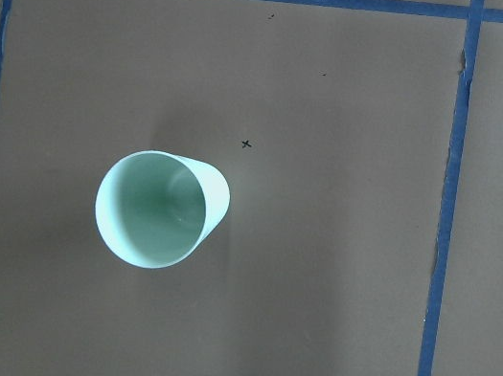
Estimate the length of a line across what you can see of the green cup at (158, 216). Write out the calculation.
Actual size ≈ 8.6 cm
Endpoints: (145, 267), (174, 155)
Size in pixels = √((174 − 145)² + (267 − 155)²) = 116 px
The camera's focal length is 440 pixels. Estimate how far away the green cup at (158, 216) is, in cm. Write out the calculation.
Depth = focal length × actual size ÷ size in pixels = 440 × 8.6 ÷ 116 = 32.6 cm
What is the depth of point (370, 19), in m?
0.351
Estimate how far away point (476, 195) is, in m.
0.341
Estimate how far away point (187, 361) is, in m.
0.369
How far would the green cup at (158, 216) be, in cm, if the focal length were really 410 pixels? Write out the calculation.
Depth = focal length × actual size ÷ size in pixels = 410 × 8.6 ÷ 116 = 30.4 cm
